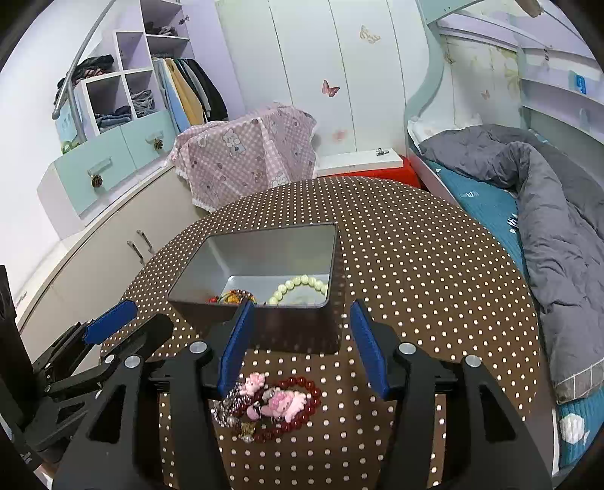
1. What distance separates the rectangular tin box at (261, 260) from the brown polka-dot cloth at (415, 287) (mm)? Digits only.
163
2. Compare the depth of the rectangular tin box at (261, 260) and the spot at (322, 119); which is closer to the camera?
rectangular tin box at (261, 260)
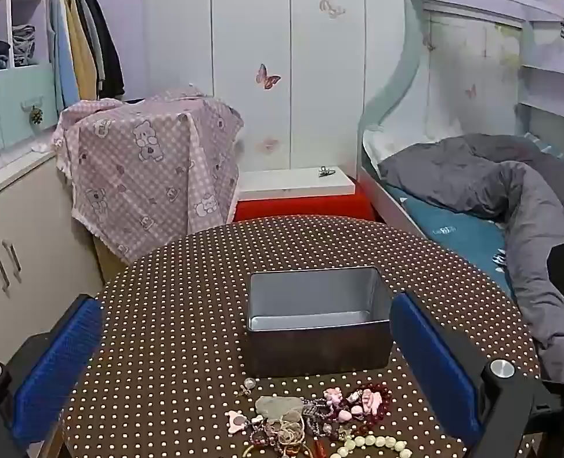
3. What distance separates the round table at (186, 301) from the spot at (145, 46) (mm)? Digits only.
1552
4. Compare the depth of the round table at (186, 301) and the spot at (163, 38); which is closer to the camera?
round table at (186, 301)
